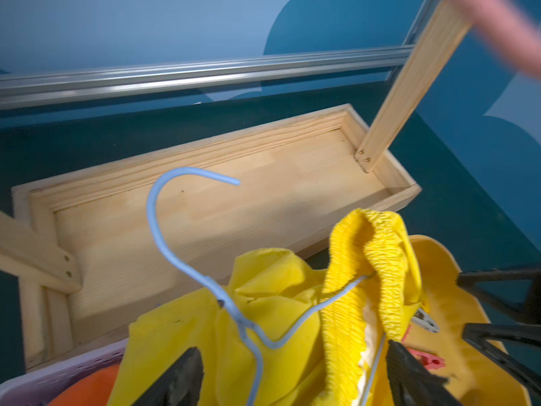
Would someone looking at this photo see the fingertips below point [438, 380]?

no

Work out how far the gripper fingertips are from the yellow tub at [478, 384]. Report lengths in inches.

14.8

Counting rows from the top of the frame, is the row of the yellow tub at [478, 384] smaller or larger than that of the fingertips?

larger

